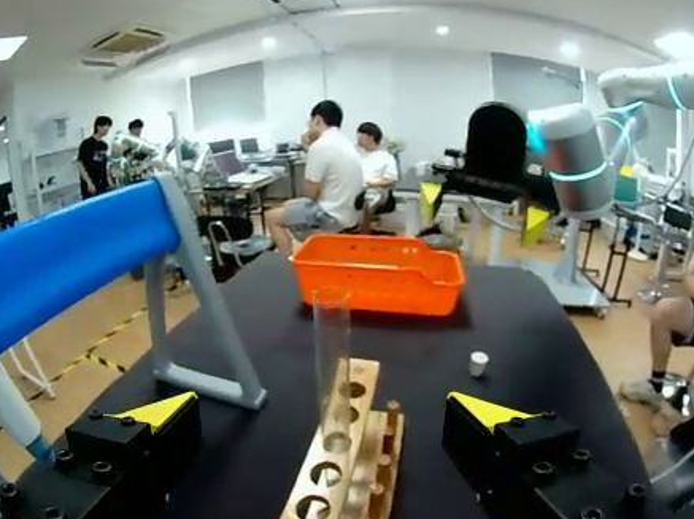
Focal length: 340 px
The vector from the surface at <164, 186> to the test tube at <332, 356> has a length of 8.9 in.
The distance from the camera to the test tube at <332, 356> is 7.3 in.
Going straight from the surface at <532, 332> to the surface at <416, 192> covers 55.6 in.
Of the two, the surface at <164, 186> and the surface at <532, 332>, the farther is the surface at <532, 332>.
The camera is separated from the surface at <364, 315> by 22.1 in.
